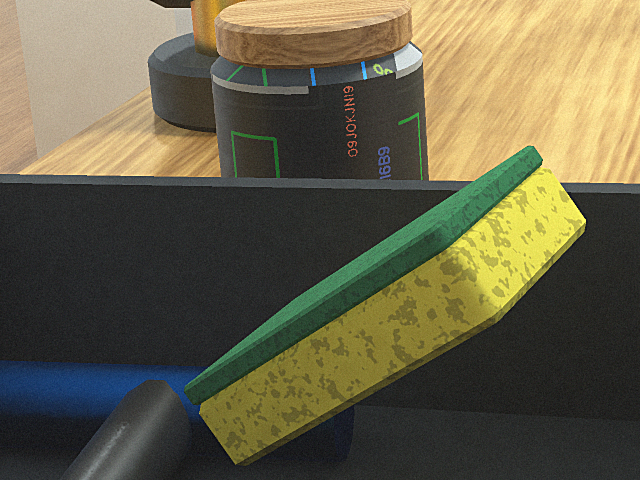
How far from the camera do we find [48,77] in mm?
2884

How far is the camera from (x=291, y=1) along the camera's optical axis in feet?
1.90

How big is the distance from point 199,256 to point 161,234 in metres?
0.01

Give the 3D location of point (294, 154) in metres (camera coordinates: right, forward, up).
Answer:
(-0.009, 0.545, 0.031)

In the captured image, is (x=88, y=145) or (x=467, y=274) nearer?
(x=467, y=274)

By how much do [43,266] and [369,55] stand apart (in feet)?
0.45

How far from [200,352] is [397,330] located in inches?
5.84

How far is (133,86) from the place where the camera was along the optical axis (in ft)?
9.32

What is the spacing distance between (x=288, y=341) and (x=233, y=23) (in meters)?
0.20

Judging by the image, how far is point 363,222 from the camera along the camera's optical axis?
46.0 cm

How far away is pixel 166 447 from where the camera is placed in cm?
42.5

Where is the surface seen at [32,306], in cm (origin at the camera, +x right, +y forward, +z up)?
(-9.5, 50.3, -2.2)

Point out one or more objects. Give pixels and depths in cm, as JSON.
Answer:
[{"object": "sponge", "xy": [390, 309], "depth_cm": 35.4}]

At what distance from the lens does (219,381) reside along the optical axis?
388mm

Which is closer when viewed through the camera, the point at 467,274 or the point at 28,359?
the point at 467,274

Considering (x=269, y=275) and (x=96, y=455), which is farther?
(x=269, y=275)

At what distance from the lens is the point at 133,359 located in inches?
19.65

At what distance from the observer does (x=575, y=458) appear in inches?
17.27
